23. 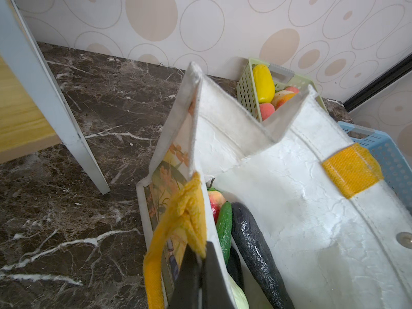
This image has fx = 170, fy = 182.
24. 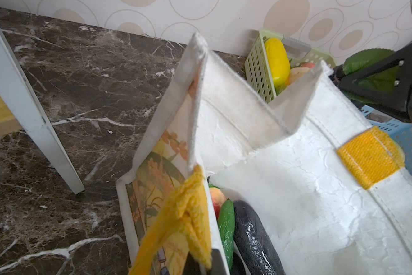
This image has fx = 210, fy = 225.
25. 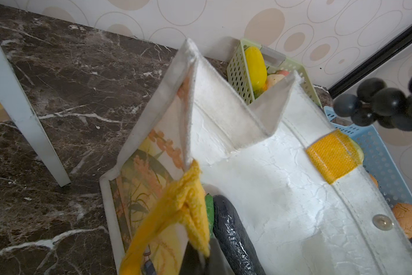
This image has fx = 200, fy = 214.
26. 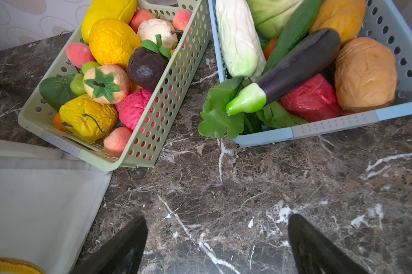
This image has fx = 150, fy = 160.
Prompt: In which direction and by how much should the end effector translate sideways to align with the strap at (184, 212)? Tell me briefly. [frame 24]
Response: Best guess: 0.6cm left.

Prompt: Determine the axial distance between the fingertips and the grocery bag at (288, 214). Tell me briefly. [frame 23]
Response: 10.0cm from the fingertips.

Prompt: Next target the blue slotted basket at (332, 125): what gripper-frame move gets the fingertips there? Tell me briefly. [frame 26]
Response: 11.6cm right, 2.7cm up and 7.9cm forward, gripper frame.

